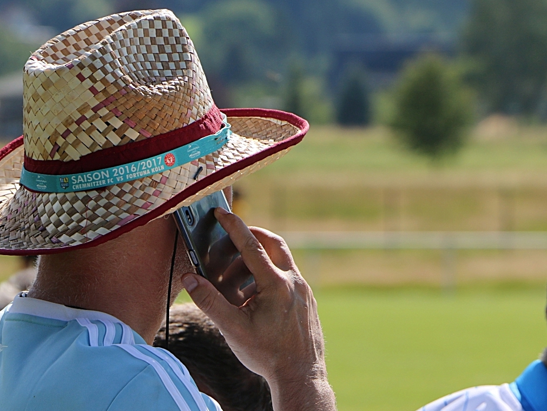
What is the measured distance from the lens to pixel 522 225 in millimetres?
34426

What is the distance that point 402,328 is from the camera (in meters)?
16.6

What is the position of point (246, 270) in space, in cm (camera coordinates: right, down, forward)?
(-6, 13, 201)

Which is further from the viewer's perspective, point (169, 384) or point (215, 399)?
point (215, 399)

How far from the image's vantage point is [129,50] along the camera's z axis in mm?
1966

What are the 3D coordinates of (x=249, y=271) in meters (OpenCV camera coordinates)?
(-0.05, 0.13, 2.01)

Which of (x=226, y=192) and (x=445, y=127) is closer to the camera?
(x=226, y=192)

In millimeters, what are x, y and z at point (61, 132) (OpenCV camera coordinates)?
(-411, -141, 1918)

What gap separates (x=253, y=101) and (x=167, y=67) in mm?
56776

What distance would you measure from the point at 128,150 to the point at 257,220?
103ft

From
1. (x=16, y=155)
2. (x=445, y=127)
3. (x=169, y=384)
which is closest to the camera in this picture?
(x=169, y=384)

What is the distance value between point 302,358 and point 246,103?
7338 centimetres

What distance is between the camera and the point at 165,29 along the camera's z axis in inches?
80.6

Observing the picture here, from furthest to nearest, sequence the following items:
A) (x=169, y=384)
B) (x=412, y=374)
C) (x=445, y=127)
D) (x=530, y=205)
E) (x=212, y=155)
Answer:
(x=445, y=127), (x=530, y=205), (x=412, y=374), (x=212, y=155), (x=169, y=384)

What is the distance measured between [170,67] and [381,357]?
12.2 metres

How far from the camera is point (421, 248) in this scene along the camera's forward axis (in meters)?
25.5

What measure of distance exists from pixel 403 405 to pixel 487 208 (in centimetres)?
2640

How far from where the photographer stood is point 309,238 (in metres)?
25.2

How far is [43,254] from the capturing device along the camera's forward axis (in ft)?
6.19

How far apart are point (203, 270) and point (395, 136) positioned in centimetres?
6445

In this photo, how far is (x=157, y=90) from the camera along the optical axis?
6.37ft

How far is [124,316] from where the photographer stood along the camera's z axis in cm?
187
